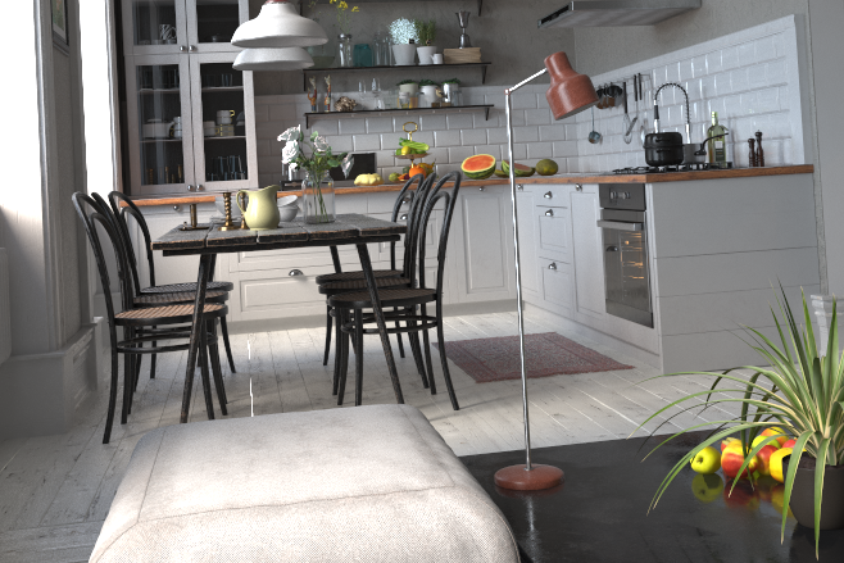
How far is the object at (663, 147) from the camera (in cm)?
508.5
